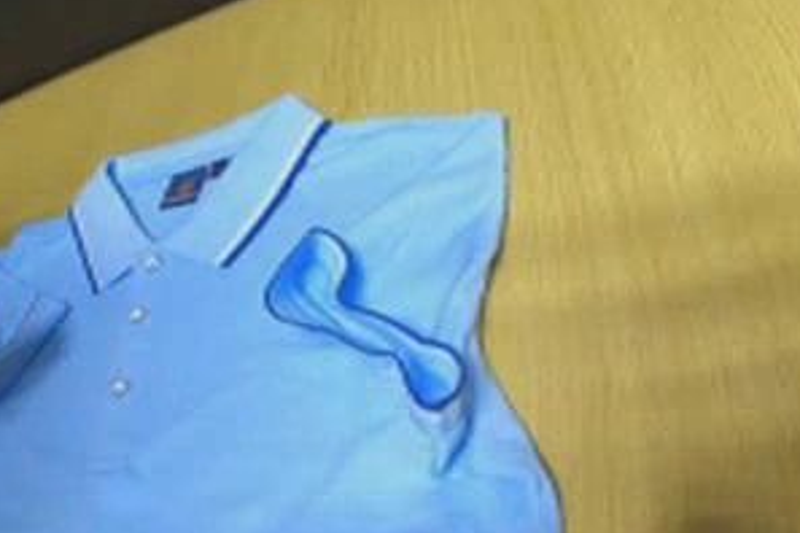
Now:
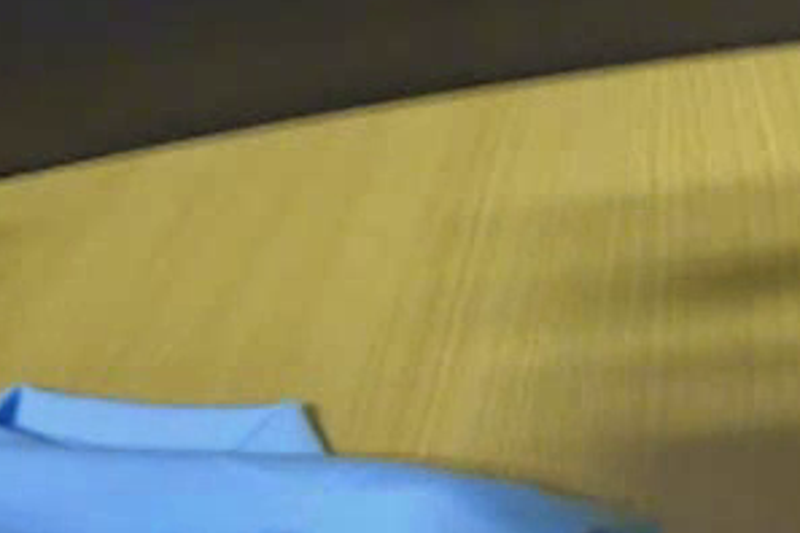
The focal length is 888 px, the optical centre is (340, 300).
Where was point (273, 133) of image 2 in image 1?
[200, 35]
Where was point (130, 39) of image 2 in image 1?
out of view
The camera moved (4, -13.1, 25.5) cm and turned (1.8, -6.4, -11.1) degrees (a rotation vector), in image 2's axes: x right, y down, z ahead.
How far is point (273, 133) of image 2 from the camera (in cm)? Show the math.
Same point in image 1: (200, 35)
Lens distortion: too large to triangulate
Depth by eye: about 40.4 cm
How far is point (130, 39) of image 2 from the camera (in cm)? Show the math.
Same point in image 1: out of view, so can't triangulate
Depth by eye: about 35.5 cm
